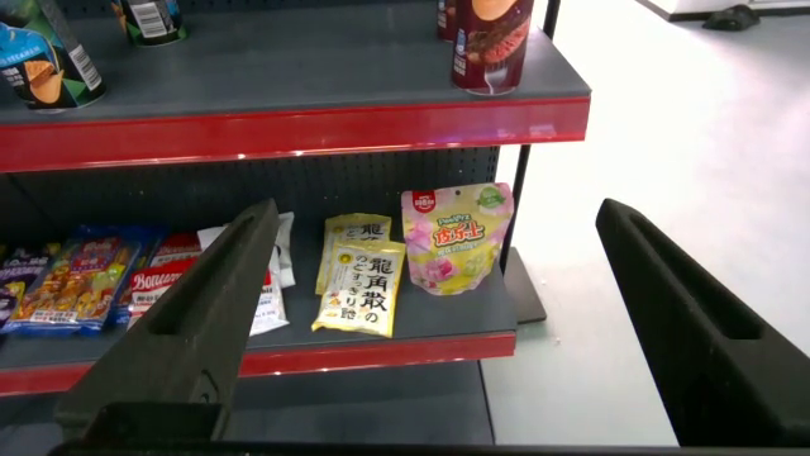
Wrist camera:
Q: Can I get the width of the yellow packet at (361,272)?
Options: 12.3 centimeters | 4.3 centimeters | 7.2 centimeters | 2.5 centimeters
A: 12.3 centimeters
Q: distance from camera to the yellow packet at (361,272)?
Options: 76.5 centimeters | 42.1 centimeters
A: 76.5 centimeters
